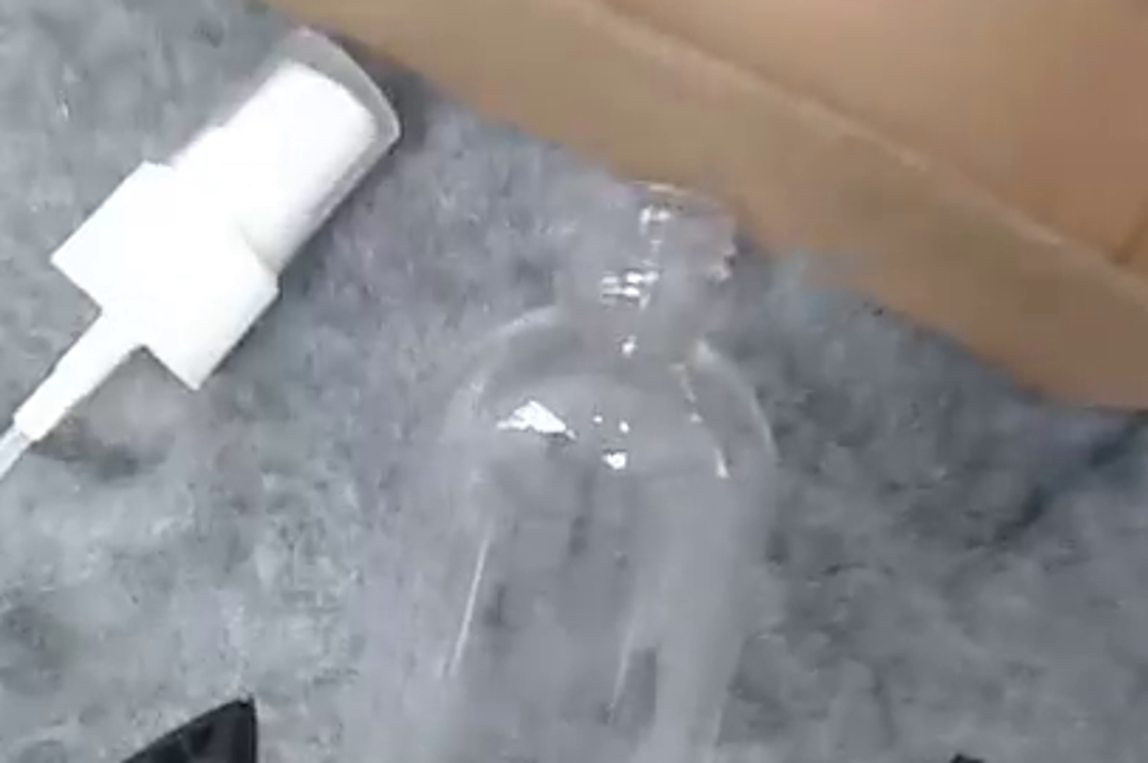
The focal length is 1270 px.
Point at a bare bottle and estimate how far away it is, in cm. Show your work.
Pixel: (583, 549)
Edge pixels: (362, 655), (714, 739)
Size in pixels = sqrt((714 - 362)**2 + (739 - 655)**2) = 362 px
Actual size ~ 4.9 cm
Depth = focal length * actual size / size in pixels = 1270 * 4.9 / 362 = 17.2 cm
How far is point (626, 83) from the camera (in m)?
0.132
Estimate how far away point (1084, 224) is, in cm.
16.9
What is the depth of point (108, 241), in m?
0.159
